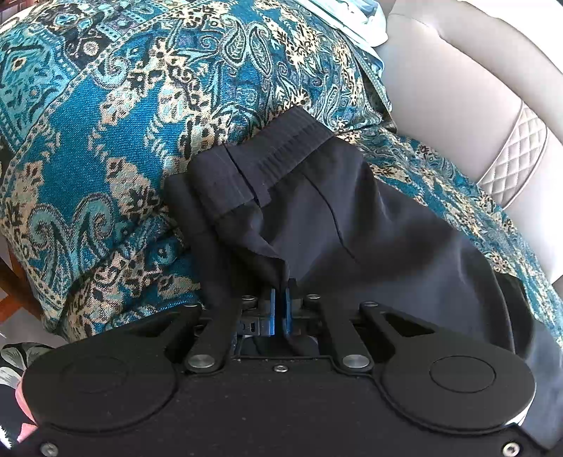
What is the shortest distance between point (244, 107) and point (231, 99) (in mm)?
16

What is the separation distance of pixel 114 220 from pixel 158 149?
5.7 centimetres

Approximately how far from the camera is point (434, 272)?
183mm

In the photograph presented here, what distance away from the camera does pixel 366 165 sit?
225mm

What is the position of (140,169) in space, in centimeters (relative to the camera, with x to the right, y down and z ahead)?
(-9.3, -3.5, 15.5)

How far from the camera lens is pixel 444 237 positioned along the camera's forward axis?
0.205 m

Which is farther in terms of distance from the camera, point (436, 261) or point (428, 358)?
point (436, 261)

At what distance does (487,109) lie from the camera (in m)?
0.343

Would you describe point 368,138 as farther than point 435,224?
Yes

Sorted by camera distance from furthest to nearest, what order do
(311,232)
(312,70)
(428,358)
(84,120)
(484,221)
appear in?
(484,221) > (312,70) > (311,232) > (84,120) > (428,358)

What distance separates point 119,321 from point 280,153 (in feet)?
0.543

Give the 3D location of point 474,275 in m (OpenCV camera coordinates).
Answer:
(0.178, 0.049, 0.189)

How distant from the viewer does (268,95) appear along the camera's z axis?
0.231 m

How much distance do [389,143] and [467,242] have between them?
0.698 feet

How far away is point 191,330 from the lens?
81mm

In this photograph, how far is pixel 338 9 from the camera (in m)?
0.357

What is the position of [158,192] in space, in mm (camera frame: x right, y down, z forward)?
(-88, -22, 175)

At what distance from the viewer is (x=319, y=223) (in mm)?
185

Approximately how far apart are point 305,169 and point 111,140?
141mm

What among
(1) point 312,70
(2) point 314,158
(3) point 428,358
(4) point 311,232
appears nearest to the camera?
(3) point 428,358

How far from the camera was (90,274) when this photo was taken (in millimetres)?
137

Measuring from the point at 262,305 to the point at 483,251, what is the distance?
31.5 cm

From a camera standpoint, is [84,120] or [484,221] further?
[484,221]
